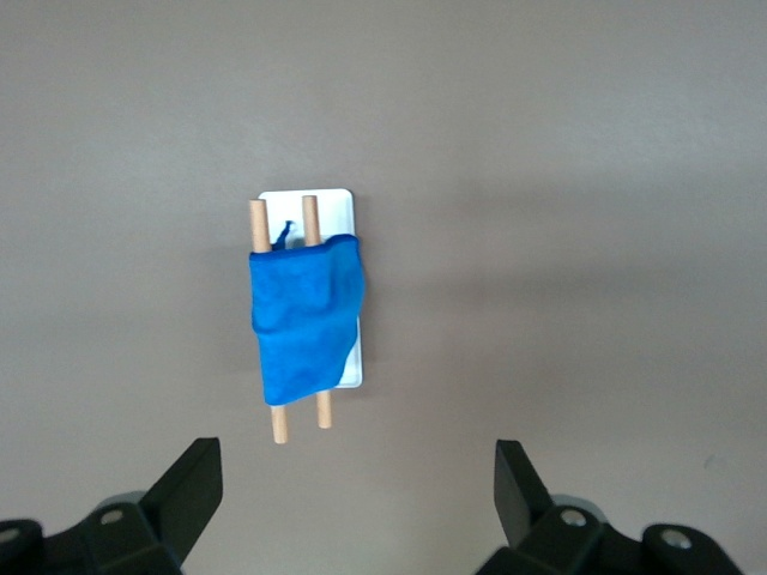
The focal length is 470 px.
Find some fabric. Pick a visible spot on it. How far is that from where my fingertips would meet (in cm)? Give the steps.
Where the fingertips would meet: at (358, 468), depth ~ 16.4 cm
Fabric: at (307, 290), depth ~ 43.7 cm
Forward = object depth - fingertip depth = 43.7 - 16.4 = 27.3 cm
Right of the fingertips ~ -6.5 cm
Down from the fingertips ~ -6.4 cm
Distance = sqrt(forward**2 + right**2 + down**2) = sqrt(27.3**2 + (-6.5)**2 + (-6.4)**2) = 28.8 cm
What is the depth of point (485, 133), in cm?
51.4
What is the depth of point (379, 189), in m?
0.531
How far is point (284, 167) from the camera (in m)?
0.527
